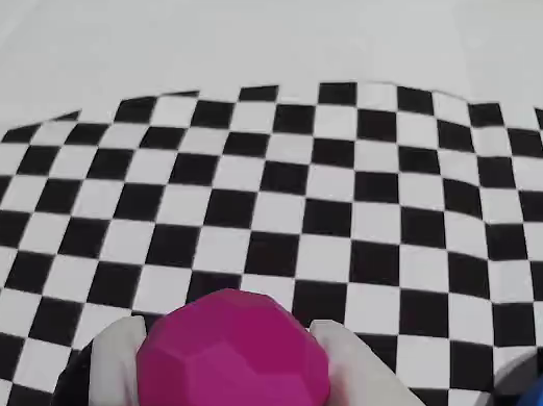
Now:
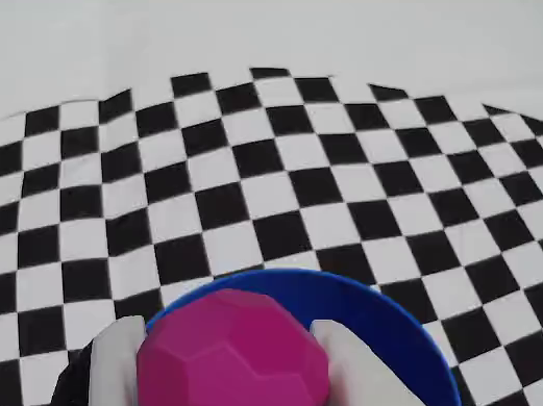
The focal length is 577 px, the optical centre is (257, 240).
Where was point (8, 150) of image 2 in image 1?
[379, 117]
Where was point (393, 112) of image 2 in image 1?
out of view
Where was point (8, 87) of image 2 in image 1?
[368, 52]
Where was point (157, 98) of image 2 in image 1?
[524, 123]
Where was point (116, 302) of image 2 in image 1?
[494, 306]
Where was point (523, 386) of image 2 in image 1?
out of view
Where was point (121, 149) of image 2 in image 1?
[495, 159]
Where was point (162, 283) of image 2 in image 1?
[535, 299]
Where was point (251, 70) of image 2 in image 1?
out of view
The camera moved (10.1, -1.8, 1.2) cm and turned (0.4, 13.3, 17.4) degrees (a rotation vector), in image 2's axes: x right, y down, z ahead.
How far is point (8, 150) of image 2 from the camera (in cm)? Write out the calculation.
Same point in image 1: (379, 117)
Lens distortion: too large to triangulate
Depth ≈ 26.0 cm
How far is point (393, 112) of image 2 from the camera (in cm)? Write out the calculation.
Same point in image 1: out of view, so can't triangulate
Depth ≈ 27.0 cm
